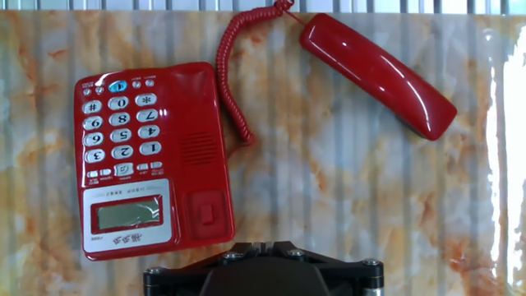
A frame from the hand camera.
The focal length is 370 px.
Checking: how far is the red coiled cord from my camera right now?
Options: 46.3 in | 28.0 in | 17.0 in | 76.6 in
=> 17.0 in
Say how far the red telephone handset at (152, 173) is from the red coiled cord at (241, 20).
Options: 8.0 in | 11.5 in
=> 8.0 in
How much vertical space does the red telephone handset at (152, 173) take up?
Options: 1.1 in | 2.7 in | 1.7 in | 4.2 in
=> 2.7 in
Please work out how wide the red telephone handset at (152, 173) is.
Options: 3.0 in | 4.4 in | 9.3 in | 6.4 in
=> 6.4 in
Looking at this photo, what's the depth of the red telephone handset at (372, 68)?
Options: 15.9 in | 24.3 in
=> 15.9 in
